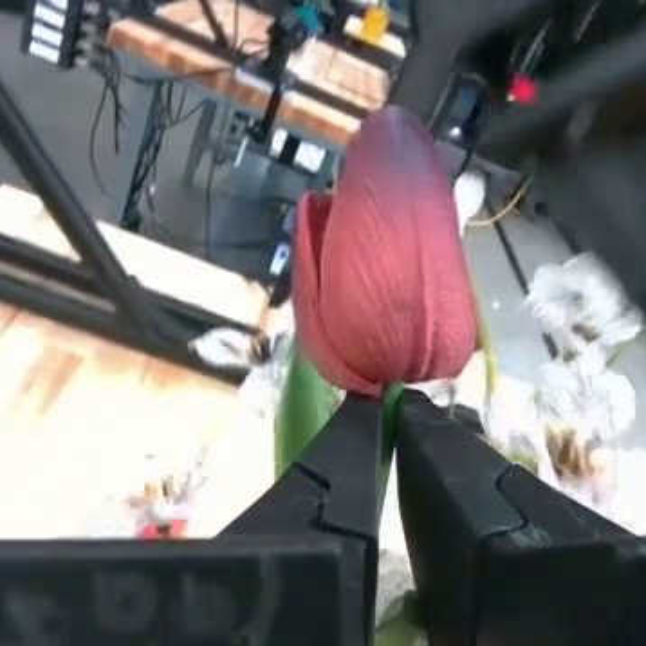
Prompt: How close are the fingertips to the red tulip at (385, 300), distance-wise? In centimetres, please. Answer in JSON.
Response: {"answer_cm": 2.3}

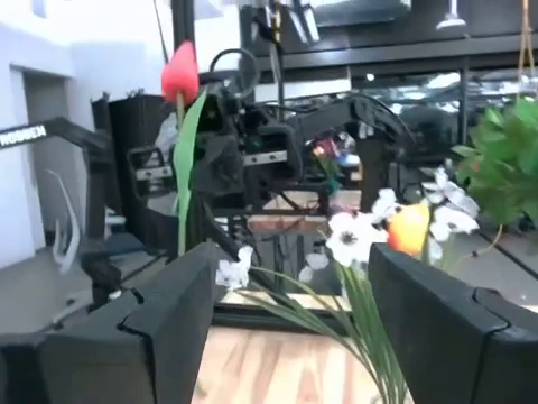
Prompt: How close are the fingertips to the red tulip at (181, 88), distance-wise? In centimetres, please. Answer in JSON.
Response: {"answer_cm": 29.3}

